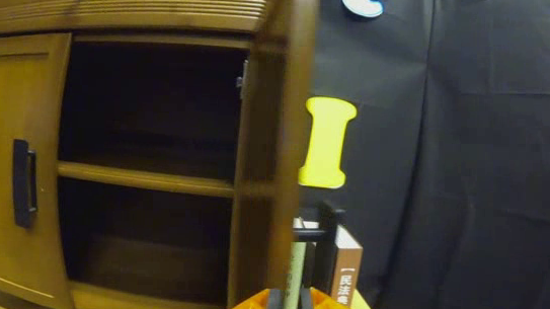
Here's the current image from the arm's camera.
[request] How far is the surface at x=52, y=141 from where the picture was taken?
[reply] approximately 395 mm
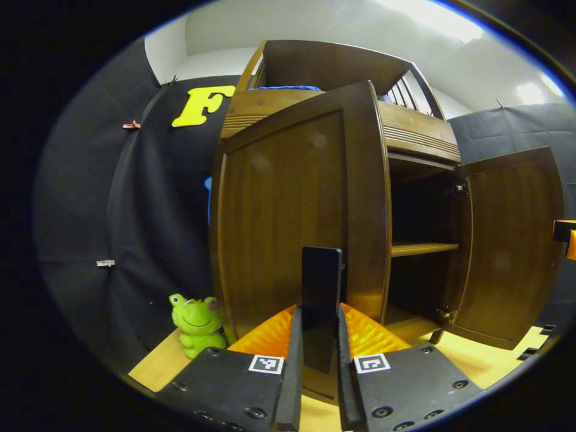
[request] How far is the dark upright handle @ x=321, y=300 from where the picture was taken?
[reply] approximately 112 mm
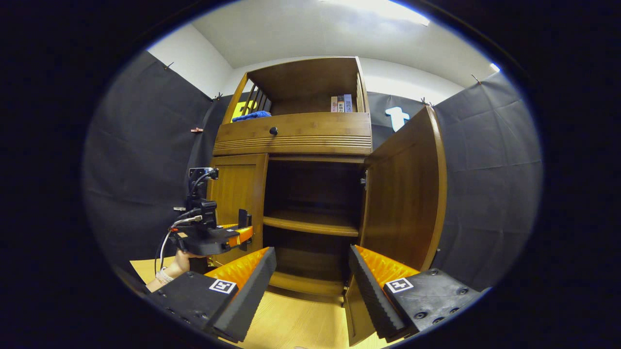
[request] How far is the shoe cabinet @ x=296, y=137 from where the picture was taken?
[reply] approximately 447 mm
